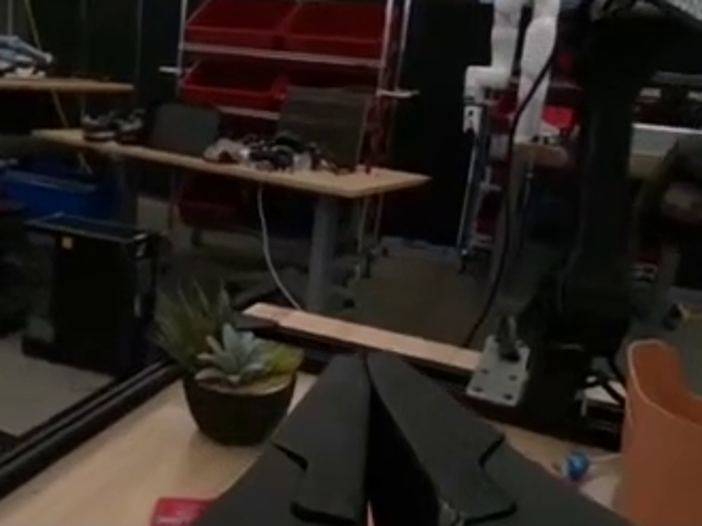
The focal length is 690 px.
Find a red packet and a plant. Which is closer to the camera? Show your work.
Red packet: pixel (171, 505), depth ≈ 50.4 cm
Plant: pixel (241, 360), depth ≈ 56.6 cm
Compare the depths: 50.4 < 56.6
Answer: red packet
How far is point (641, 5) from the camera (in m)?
0.591
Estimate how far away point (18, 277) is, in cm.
278.2
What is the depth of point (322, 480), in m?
0.067
